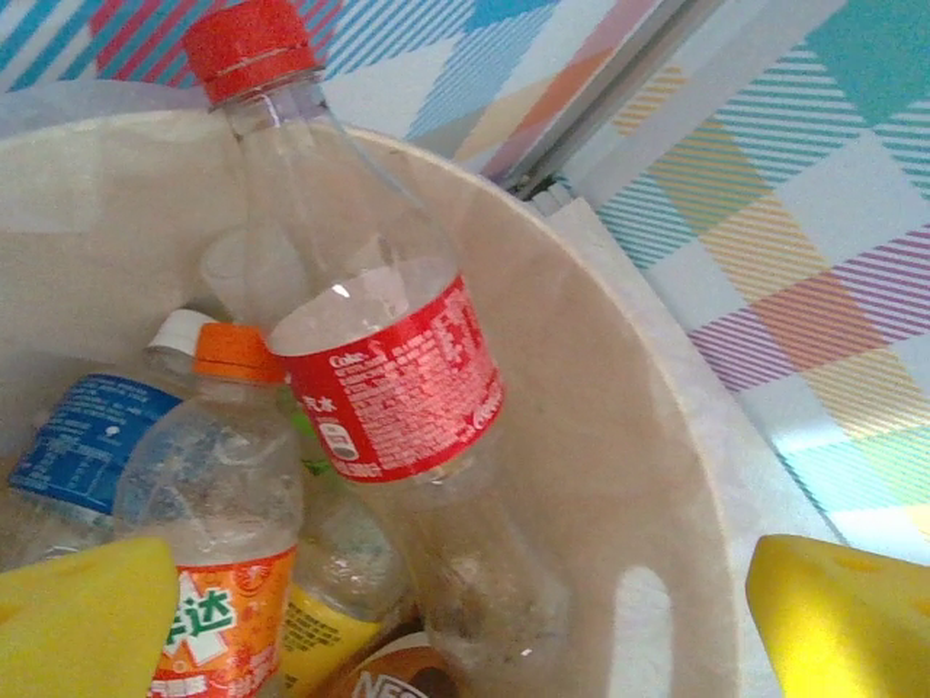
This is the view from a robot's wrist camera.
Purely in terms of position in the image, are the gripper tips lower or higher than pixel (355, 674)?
The gripper tips are higher in the image.

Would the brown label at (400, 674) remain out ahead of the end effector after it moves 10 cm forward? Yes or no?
No.

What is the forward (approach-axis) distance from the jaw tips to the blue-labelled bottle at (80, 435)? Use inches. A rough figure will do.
4 in or so.

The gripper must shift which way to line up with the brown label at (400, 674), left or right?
Left, judging by the image.

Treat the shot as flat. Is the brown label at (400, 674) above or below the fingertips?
The brown label at (400, 674) appears below the fingertips in the shot.

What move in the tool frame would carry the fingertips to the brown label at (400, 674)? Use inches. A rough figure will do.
The gripper should go 1 in to the left, 5 in down and 3 in forward.

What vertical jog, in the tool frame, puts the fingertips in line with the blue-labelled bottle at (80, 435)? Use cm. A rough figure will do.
It's 4 cm down in the gripper's frame.

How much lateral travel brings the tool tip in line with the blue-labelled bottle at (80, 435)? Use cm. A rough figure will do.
That's 13 cm to the left.

